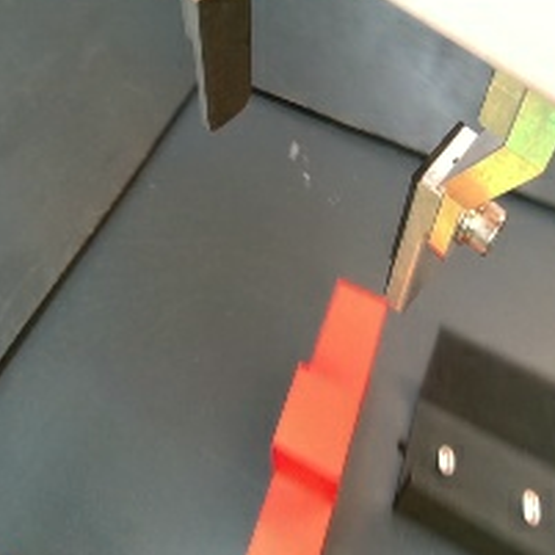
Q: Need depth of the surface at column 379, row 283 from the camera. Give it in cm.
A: 33.8
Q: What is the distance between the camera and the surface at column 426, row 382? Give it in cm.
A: 28.5
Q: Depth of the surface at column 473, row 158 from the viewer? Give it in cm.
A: 10.8
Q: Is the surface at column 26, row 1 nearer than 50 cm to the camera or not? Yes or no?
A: yes
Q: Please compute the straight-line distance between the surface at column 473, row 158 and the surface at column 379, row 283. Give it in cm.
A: 23.4
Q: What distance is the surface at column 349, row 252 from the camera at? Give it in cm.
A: 35.1
